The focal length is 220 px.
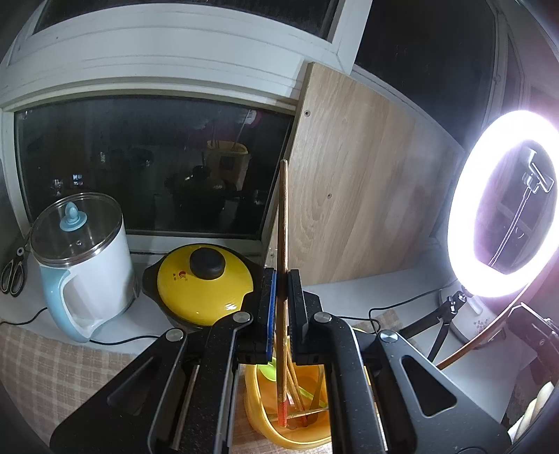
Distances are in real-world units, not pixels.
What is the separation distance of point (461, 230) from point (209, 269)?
1.025ft

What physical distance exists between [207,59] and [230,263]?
299 mm

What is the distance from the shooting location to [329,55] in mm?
269

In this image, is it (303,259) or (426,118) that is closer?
(303,259)

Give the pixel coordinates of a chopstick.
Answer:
(284, 223)

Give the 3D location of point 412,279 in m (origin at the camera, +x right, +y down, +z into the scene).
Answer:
(0.420, 0.189, 0.577)

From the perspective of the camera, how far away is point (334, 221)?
39.7 cm

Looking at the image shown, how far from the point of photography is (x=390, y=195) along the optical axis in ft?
1.392

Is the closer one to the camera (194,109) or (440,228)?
(194,109)

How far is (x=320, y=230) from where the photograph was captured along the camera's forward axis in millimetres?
395

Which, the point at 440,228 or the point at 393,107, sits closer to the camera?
the point at 393,107

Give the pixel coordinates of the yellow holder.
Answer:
(265, 415)

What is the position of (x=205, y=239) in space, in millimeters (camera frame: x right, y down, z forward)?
(-169, 41, 469)

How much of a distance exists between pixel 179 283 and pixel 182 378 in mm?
229

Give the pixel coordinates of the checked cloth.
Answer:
(52, 366)

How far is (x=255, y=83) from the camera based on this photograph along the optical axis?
0.865 ft

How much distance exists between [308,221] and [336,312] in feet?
0.670

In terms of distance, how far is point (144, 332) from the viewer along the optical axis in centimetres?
25.4

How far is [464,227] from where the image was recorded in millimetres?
174

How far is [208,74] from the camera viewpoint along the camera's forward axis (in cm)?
23.4
